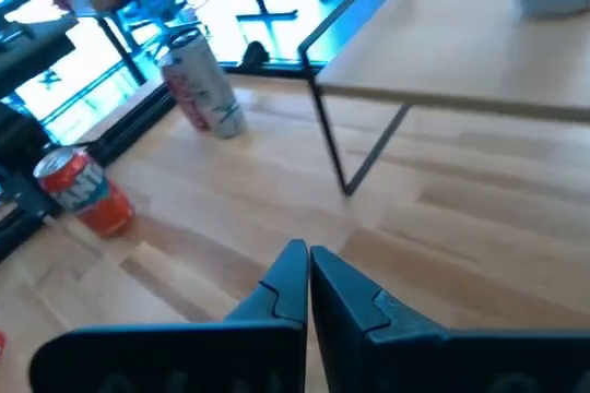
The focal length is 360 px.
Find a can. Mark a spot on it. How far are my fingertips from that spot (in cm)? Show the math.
Where the fingertips would meet: pixel (316, 256), depth ≈ 10.9 cm
Can: pixel (70, 175), depth ≈ 41.4 cm
Ahead = object depth - fingertip depth = 41.4 - 10.9 = 30.5 cm
Right of the fingertips ≈ -26.0 cm
Down from the fingertips ≈ -4.3 cm
Straight-line distance = √(ahead² + right² + down²) = √(30.5² + (-26.0)² + (-4.3)²) = 40.3 cm
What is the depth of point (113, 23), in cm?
247.3
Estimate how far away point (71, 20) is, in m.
0.898
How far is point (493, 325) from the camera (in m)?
0.268
